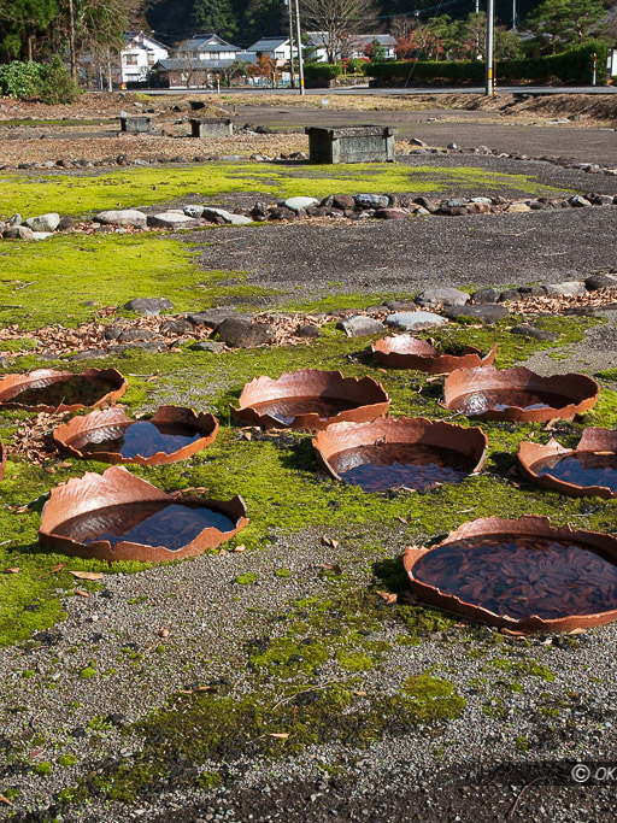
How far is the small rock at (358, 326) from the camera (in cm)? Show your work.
Edge pixels: (339, 328), (381, 322)
Actual size ≈ 34.9 cm
Apparent size = √((381 - 339)² + (328 - 322)²) = 42 px
Focal length ≈ 990 px
Distance = focal length × actual size / apparent size = 990 × 34.9 / 42 = 822.6 cm
